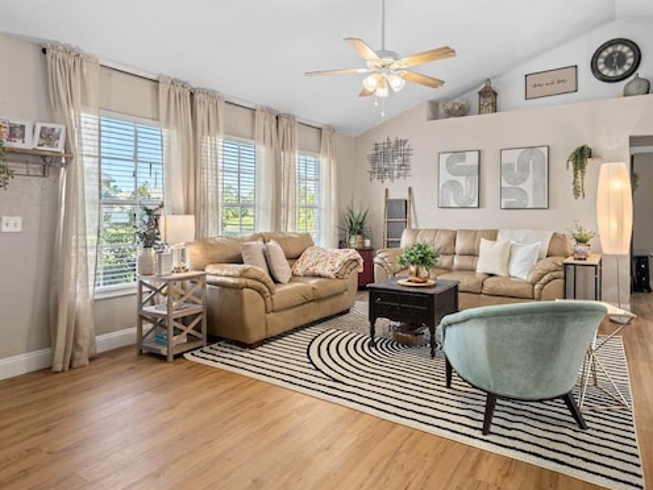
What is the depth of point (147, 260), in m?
3.855
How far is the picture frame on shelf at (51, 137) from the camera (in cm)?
335.4
